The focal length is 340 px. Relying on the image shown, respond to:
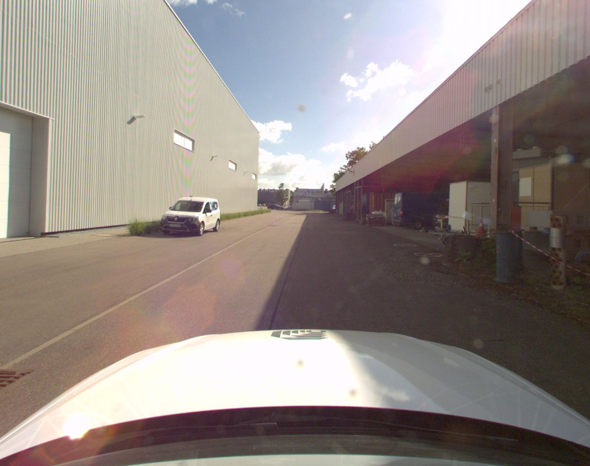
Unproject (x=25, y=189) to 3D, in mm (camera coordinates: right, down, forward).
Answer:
(-9932, -1588, 12211)

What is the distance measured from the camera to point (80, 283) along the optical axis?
6.60 metres

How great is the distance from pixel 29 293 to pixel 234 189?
37802mm

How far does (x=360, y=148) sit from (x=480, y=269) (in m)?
63.6

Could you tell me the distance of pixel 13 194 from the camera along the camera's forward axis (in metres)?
11.8

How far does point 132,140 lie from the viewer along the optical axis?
18.0 meters

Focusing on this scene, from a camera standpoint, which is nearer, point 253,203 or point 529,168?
point 529,168

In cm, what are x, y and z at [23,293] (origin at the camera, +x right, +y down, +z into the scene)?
(-464, 99, 582)

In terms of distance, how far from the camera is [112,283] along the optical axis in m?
6.75

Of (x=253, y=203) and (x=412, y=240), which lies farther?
(x=253, y=203)

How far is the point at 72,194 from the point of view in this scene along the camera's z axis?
45.2 ft

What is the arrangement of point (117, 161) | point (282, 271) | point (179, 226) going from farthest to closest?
point (117, 161)
point (179, 226)
point (282, 271)

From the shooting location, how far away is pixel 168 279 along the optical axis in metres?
7.23

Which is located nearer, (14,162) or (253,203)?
(14,162)

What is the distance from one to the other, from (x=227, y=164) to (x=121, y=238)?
87.7 feet

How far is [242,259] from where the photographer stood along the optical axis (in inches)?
385

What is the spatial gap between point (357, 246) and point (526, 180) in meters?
5.63

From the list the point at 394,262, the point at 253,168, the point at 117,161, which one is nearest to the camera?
the point at 394,262

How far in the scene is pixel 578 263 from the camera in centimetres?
678

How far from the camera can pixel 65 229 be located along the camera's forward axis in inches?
535

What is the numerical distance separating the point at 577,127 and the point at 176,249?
1723 cm

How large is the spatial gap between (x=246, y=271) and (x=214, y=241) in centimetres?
637

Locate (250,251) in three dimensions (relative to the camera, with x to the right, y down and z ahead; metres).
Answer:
(-1.49, 0.59, 11.18)
